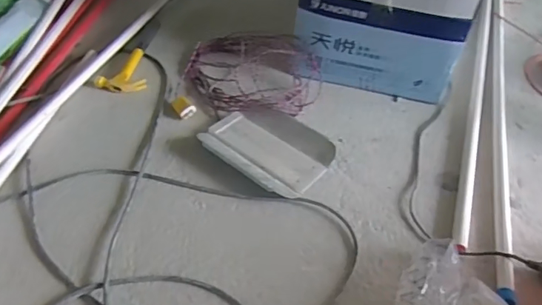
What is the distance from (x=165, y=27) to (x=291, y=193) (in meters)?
0.604

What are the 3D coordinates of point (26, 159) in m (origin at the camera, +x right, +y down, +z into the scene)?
(-0.445, 0.013, 0.885)

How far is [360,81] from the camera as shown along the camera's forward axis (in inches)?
44.75

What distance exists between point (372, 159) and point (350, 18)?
309mm

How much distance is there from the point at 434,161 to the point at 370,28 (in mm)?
317

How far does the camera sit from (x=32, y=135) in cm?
91.3

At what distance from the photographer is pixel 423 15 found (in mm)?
1005

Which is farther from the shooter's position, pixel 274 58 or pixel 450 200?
pixel 274 58

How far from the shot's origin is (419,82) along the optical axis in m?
1.115

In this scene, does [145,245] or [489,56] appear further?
[489,56]

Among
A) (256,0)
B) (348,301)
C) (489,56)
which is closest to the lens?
(348,301)

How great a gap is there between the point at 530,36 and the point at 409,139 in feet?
2.317

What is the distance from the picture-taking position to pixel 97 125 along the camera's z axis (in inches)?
39.05

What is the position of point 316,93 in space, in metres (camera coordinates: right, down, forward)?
(0.103, -0.133, 1.099)

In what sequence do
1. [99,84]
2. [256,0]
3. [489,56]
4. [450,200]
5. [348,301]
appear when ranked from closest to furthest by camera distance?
[348,301] → [450,200] → [99,84] → [489,56] → [256,0]

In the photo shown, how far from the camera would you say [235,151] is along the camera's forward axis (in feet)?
3.056

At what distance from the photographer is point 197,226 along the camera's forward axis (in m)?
0.820

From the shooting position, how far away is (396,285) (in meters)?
0.762

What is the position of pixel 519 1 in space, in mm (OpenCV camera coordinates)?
(822, -499, 1610)

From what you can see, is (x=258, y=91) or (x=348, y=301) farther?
(x=258, y=91)

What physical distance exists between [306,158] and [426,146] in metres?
0.274

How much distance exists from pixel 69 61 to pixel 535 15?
1.410 meters

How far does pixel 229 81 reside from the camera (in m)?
1.095
